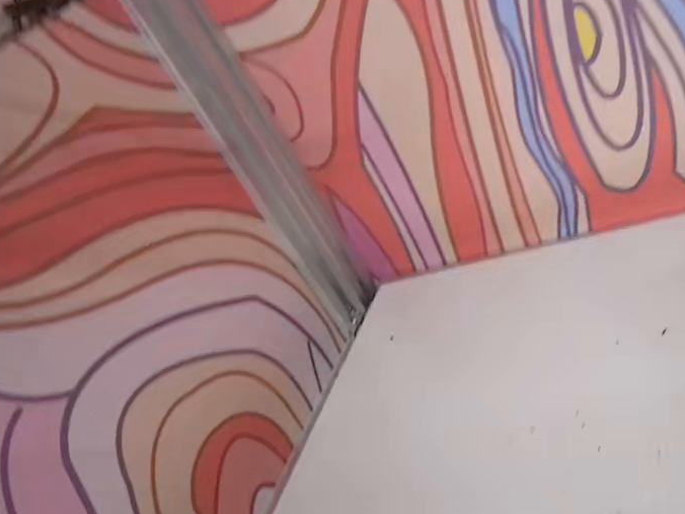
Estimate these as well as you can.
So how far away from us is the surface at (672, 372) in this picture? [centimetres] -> Its depth is about 35.3 centimetres.
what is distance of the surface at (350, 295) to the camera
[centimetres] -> I'd estimate 63.9 centimetres.
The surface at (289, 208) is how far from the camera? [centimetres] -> That's 60.5 centimetres.
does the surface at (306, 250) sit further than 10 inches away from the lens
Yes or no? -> Yes.
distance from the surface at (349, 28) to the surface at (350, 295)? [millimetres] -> Close to 209 millimetres.
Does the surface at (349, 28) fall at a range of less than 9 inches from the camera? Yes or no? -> No.
